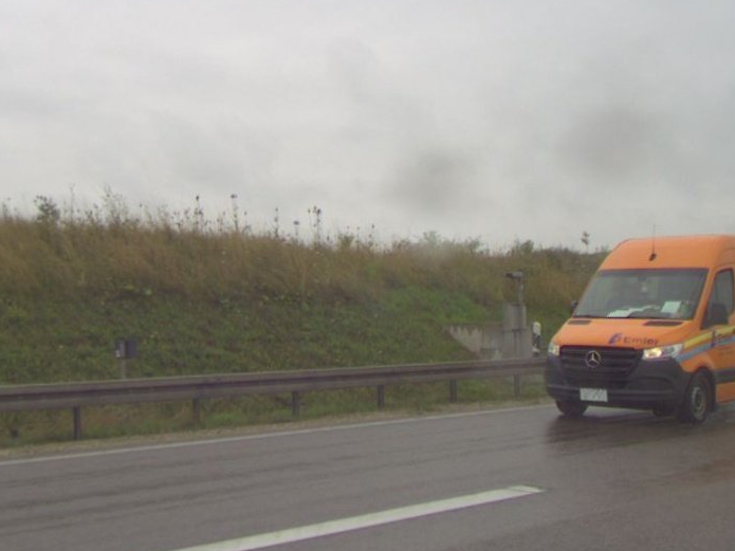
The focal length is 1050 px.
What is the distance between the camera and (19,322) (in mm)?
16508

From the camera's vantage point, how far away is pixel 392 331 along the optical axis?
75.8 ft

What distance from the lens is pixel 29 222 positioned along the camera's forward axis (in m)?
19.1

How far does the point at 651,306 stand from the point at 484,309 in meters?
11.5

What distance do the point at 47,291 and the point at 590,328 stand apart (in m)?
8.96

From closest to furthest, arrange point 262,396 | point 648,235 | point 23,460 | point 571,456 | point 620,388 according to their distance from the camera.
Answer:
point 23,460, point 571,456, point 620,388, point 648,235, point 262,396

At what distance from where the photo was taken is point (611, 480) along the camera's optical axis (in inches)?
370

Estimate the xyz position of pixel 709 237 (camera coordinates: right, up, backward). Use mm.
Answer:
(4754, 505, -15937)

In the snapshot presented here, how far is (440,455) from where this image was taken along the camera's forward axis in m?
10.8

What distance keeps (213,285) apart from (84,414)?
7.70 m

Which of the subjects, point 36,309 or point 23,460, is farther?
point 36,309

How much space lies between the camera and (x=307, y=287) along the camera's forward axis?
2270 cm

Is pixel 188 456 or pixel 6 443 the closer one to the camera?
pixel 188 456

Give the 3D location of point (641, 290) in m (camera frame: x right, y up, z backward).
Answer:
(4.02, -0.22, -16.68)

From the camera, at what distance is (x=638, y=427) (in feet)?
44.1

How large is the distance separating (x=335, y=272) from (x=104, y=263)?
21.1ft

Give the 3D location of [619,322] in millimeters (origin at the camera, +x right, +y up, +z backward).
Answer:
(3354, -623, -15119)

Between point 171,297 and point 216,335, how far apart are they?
125 cm

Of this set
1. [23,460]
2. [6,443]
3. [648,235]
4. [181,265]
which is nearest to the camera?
[23,460]

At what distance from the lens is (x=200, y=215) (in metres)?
23.3

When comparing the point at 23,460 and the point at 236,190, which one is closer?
the point at 23,460

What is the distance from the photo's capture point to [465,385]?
72.1ft

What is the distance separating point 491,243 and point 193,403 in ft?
71.9
